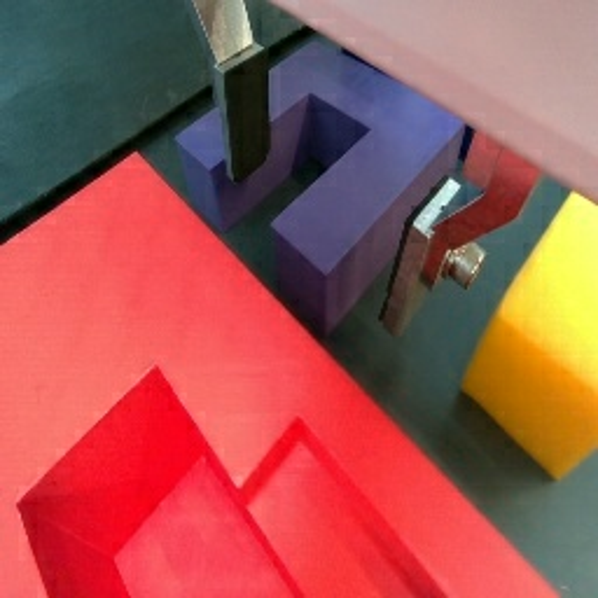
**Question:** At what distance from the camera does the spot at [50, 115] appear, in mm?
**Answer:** 198

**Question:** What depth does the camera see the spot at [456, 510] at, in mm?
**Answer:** 69

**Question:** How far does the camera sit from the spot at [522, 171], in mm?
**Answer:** 79

